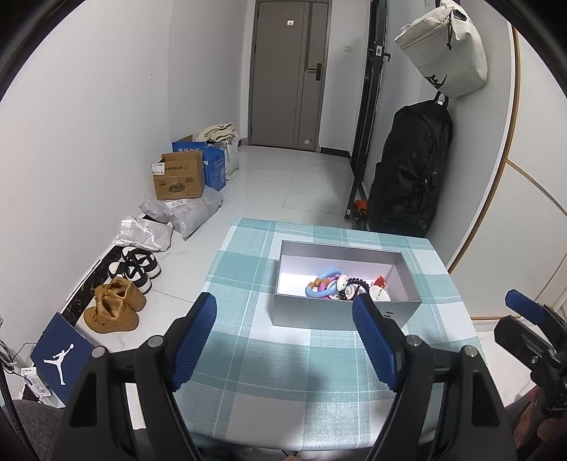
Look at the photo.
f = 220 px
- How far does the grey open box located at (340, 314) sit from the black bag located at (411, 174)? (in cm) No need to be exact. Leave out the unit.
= 44
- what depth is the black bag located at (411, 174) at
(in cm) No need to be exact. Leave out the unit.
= 47
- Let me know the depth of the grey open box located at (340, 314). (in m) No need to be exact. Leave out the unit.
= 0.24
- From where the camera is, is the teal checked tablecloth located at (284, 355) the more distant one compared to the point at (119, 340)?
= No
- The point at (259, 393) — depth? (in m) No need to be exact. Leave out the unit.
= 0.19
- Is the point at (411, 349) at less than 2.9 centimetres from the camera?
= No
